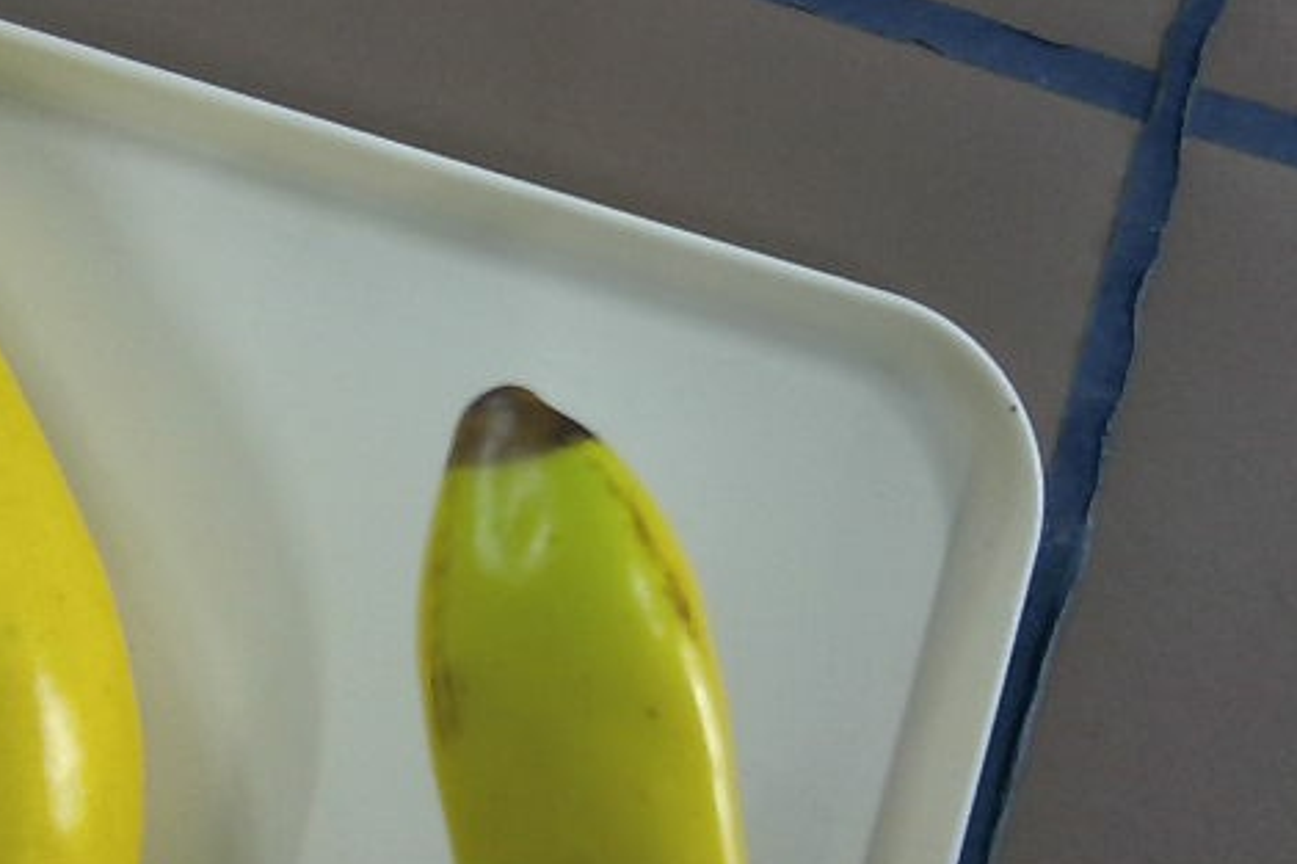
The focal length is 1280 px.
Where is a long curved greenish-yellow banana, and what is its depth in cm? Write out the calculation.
Pixel: (569, 672)
Edge pixels: (428, 728), (722, 683)
Apparent span = √((722 − 428)² + (728 − 683)²) = 297 px
Real span ≈ 3.4 cm
Distance from the camera = focal length × real span / apparent span = 1280 × 3.4 / 297 = 14.7 cm
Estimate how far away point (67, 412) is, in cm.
22.7
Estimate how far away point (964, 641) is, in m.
0.222
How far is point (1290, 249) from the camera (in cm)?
23.7
